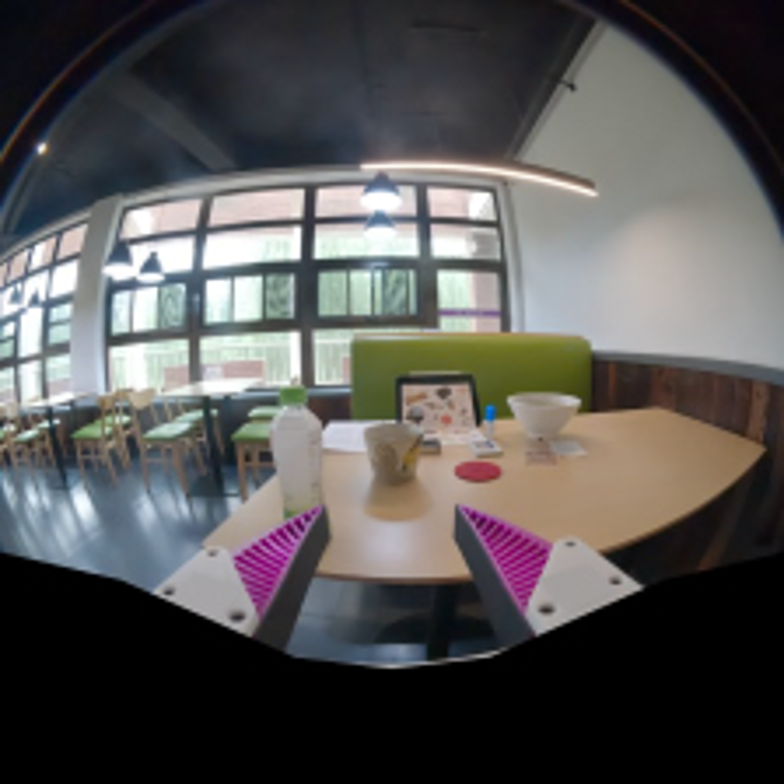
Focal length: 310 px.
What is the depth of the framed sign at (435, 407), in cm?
93.4
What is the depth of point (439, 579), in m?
0.264
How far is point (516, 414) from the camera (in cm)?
72.9
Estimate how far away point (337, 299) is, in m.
3.304
